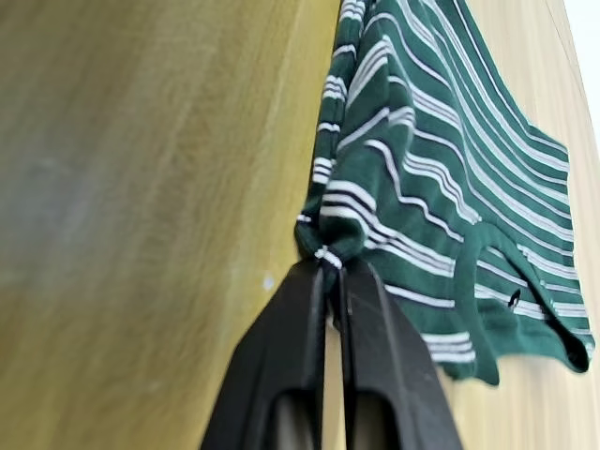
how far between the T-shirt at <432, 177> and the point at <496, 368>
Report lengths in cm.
About 11.6 cm
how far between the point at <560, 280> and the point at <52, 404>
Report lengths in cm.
About 33.8 cm
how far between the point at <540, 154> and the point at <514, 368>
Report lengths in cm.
About 21.0 cm
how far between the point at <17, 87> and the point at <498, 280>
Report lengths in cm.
About 24.6 cm
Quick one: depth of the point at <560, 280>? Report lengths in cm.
About 25.0 cm
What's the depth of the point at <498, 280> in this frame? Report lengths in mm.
About 194 mm
